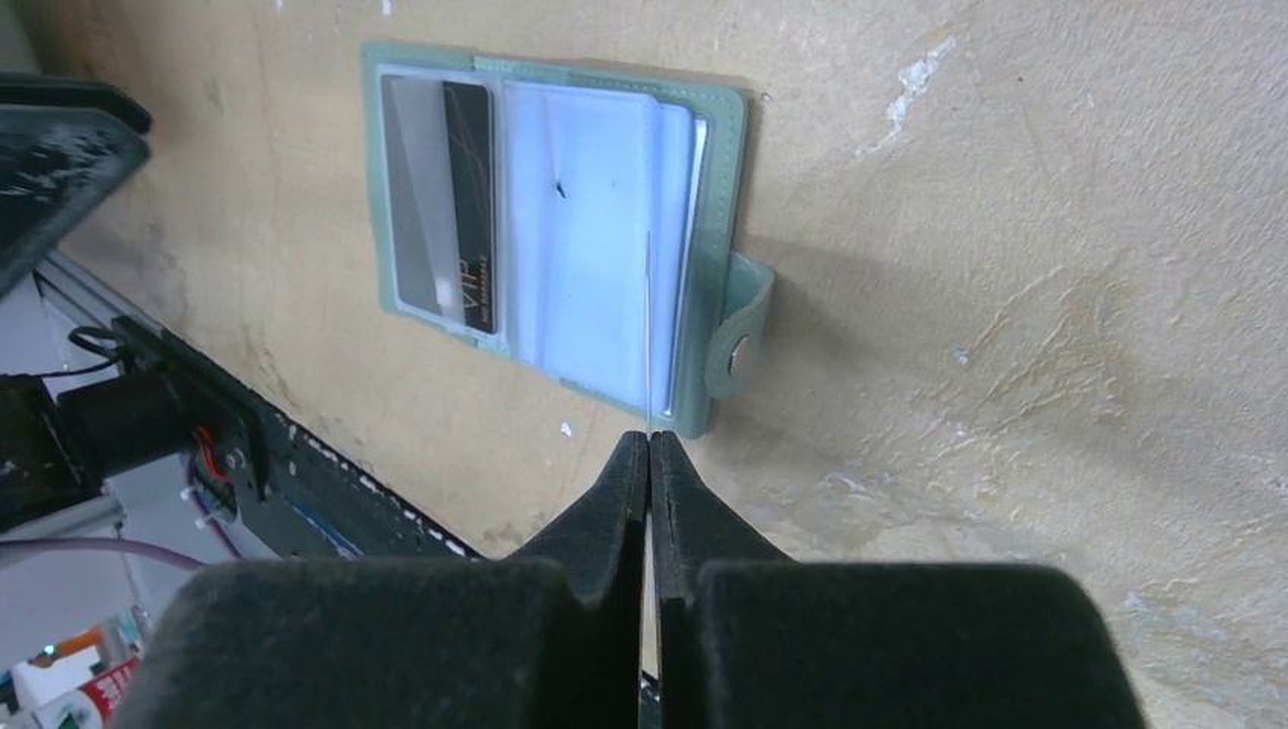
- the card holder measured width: 0.099 m
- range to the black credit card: 0.213 m
